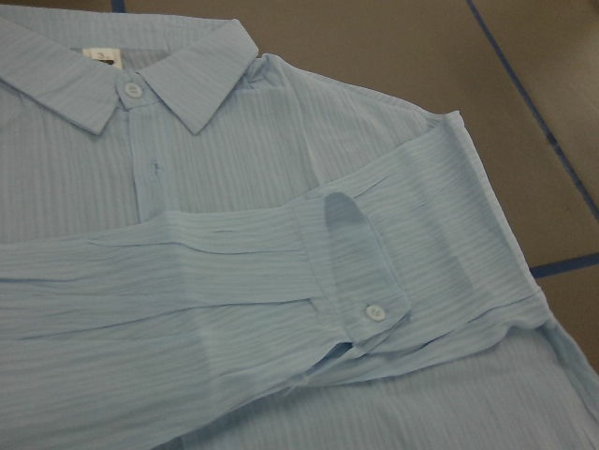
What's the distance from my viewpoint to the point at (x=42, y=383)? Close to 8 in.
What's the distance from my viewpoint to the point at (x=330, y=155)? Close to 14 in.
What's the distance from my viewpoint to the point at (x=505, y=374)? Close to 12 in.
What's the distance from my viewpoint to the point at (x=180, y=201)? Close to 11 in.
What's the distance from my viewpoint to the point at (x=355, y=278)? Close to 12 in.
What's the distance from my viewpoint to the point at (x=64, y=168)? Close to 11 in.
